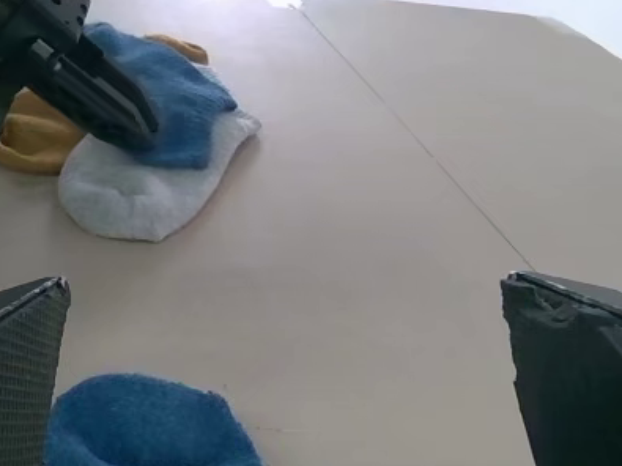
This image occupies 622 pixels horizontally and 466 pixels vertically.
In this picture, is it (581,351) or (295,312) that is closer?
(581,351)

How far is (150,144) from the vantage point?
323 mm

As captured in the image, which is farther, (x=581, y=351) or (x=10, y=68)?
(x=10, y=68)

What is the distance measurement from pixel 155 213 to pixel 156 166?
42 mm

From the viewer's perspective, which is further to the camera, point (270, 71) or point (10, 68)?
point (270, 71)

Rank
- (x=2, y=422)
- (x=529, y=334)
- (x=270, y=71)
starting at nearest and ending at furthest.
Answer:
(x=2, y=422)
(x=529, y=334)
(x=270, y=71)

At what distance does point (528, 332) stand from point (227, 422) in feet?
0.43

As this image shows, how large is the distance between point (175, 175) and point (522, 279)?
24.7cm

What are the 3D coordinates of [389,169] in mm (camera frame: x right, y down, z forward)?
(49, -41, 409)

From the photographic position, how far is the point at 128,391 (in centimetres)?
20.1

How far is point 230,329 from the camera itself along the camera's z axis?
0.26 meters

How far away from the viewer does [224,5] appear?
1.931 ft

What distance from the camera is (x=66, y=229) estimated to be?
282 mm

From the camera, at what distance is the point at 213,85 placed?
384 mm

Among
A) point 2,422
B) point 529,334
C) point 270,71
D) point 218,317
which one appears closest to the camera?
point 2,422

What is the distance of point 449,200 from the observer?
39.5 cm

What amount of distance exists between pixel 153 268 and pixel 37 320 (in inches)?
7.78

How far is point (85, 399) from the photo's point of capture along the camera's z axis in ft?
0.64

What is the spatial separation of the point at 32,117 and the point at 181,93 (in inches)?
3.39

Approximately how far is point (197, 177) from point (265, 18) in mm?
310

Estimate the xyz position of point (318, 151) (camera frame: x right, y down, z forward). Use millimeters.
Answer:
(4, -52, 401)

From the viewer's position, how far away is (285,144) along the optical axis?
397mm

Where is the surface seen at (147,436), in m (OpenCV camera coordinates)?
(-0.052, 0.065, 0.193)
